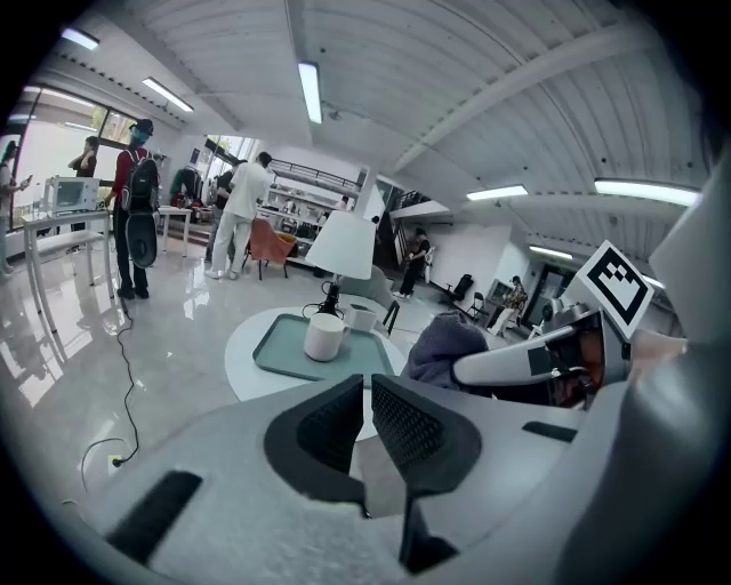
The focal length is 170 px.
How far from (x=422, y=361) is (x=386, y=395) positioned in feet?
0.220

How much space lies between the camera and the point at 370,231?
1.584 feet

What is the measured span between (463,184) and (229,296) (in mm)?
4329

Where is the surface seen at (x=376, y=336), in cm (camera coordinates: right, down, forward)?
(3.8, 15.3, 58.2)

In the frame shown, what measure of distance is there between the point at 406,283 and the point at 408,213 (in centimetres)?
281.6

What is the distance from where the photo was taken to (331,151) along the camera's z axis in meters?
3.068

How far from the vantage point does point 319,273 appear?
11.020ft

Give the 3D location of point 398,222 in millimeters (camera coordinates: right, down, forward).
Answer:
(1168, -2485, 5861)

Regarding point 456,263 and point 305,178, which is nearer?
point 305,178

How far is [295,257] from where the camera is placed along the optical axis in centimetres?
343.0

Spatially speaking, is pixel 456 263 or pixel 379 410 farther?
pixel 456 263

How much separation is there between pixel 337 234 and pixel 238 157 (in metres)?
5.843

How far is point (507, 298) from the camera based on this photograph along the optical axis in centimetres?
386.3

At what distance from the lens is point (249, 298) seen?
1733 millimetres

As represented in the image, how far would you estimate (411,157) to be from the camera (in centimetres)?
261.0

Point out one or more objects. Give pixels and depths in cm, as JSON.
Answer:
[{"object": "cream mug", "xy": [324, 337], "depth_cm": 37.6}, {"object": "blue-grey cloth", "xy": [447, 344], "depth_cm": 13.4}]

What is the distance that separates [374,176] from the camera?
3376 mm

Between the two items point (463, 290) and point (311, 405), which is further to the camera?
point (463, 290)
